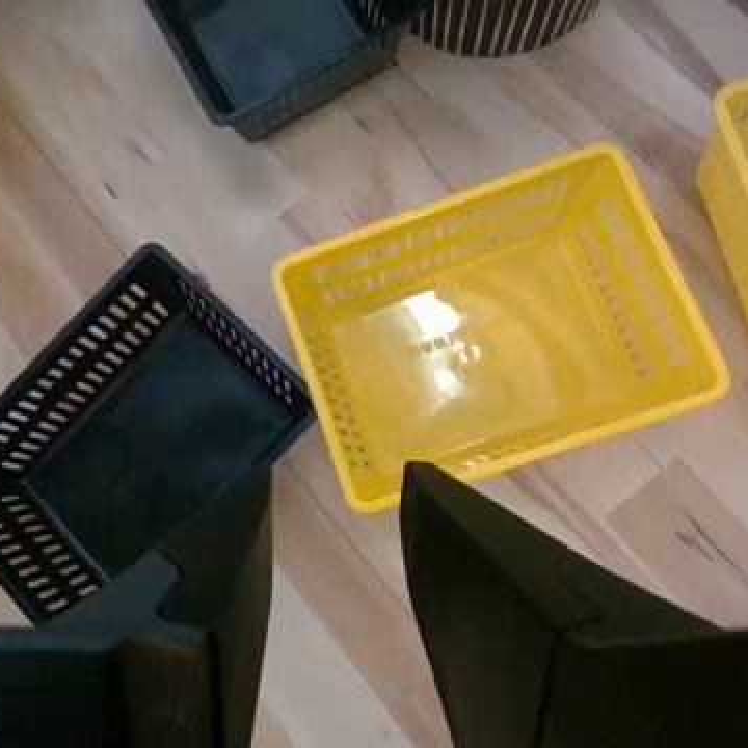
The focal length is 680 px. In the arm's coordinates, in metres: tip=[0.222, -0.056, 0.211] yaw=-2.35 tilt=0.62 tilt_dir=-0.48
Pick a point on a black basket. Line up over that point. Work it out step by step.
Black basket: at (275, 55)
Going straight down, the gripper lands at: (398, 523)
Gap right in the image ≈ -0.055 m
Gap up in the image ≈ 0.253 m
Image right, in the arm's axes = (cos(yaw), sin(yaw)) = (cos(-2.35), sin(-2.35)) = (-0.703, -0.711)
Image up, in the arm's axes = (-sin(yaw), cos(yaw)) = (0.711, -0.703)
Move = gap right · image right + gap up · image up = -0.055 · (-0.703, -0.711) + 0.253 · (0.711, -0.703) = (0.219, -0.139) m
Goal = tip + move = (0.222, -0.056) + (0.219, -0.139) = (0.441, -0.195) m
Distance to move = √(0.219² + (-0.139)²) = 0.259 m
Already lined up (within 0.02 m)? 0.259 ≥ 0.02, so no
